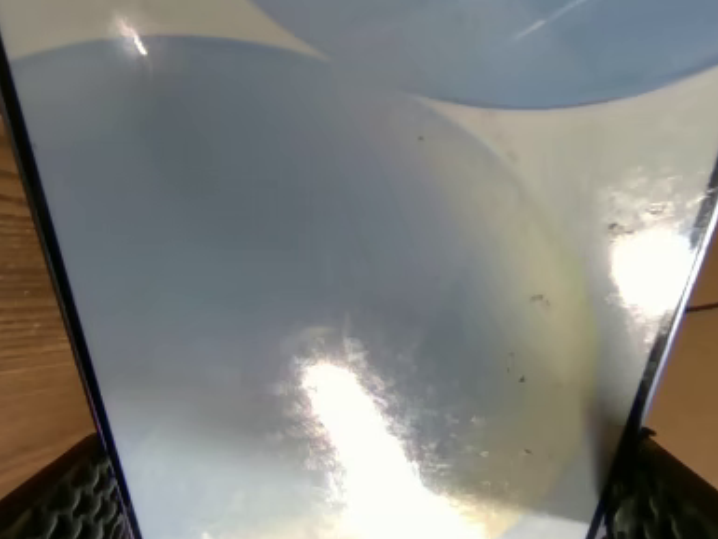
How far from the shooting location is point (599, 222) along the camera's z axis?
0.070 meters

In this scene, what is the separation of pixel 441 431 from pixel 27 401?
0.154 m

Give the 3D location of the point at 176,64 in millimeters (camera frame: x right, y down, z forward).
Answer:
(-18, -21, 60)

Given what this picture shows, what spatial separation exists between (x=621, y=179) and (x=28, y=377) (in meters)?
0.173

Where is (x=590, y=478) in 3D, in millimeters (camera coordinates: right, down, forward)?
(31, 28, 84)

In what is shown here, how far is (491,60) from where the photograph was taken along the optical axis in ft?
0.198

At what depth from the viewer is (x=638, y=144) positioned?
0.064 metres

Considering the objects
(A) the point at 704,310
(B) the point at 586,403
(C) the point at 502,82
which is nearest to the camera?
(C) the point at 502,82

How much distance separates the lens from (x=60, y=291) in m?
0.073

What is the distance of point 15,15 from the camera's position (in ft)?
0.185

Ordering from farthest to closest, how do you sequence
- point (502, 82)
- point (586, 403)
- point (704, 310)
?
point (704, 310), point (586, 403), point (502, 82)

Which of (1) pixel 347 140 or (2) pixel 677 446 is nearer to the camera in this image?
(1) pixel 347 140

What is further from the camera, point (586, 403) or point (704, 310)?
point (704, 310)

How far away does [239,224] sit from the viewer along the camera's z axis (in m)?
0.069

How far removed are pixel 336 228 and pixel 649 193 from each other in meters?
0.035

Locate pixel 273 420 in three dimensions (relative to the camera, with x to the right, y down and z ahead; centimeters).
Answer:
(-1.2, 2.1, 8.5)

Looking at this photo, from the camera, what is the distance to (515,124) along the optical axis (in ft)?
0.209

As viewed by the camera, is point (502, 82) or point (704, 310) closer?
point (502, 82)

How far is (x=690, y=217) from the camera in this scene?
0.226ft

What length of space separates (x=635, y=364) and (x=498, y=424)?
0.020 metres

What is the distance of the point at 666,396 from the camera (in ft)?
2.735
